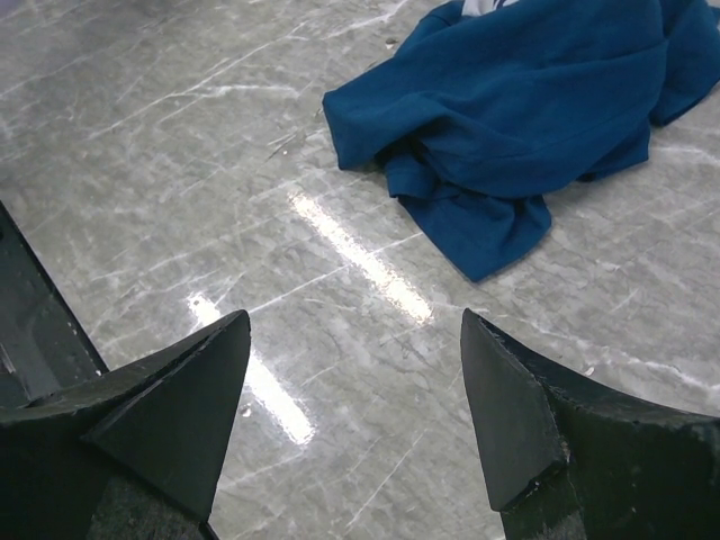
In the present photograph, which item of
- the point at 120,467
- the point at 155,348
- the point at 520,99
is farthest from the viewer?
the point at 155,348

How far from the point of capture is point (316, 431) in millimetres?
339

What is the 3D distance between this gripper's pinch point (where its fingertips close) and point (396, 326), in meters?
0.21

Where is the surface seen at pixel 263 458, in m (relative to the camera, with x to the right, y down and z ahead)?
(-0.081, 0.147, 0.340)

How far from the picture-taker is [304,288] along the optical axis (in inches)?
15.04

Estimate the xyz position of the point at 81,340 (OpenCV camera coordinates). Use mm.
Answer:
(-268, 67, 409)

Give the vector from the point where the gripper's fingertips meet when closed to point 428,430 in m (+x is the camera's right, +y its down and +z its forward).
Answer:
(0.049, 0.101, 0.175)

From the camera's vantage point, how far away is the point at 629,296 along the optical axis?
12.99 inches

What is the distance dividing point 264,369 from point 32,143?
415 millimetres

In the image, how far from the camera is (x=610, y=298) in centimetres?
33.2

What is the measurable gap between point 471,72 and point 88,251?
402 mm

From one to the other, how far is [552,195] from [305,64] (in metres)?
0.29

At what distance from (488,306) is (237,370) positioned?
0.25 meters

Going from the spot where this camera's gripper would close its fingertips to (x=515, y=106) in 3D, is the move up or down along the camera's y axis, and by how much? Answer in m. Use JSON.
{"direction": "up", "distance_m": 0.138}

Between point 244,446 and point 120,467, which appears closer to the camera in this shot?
point 120,467

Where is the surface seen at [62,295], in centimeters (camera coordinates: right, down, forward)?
(-30.1, 2.7, 43.0)

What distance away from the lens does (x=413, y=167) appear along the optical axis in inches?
14.41

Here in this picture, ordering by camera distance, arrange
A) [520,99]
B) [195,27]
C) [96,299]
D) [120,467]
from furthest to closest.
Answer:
[195,27] > [96,299] > [520,99] > [120,467]

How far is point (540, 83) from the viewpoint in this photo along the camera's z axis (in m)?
0.32

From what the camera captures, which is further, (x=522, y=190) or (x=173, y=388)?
(x=522, y=190)

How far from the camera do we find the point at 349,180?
411mm

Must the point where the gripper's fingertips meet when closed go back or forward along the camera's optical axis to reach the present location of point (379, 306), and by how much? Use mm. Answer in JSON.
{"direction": "forward", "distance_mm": 215}

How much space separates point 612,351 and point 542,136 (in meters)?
0.17

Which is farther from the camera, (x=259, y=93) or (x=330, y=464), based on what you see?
(x=259, y=93)

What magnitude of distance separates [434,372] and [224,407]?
23.6cm

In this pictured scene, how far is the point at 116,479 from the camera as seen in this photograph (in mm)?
72

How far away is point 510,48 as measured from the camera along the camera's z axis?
0.33 m
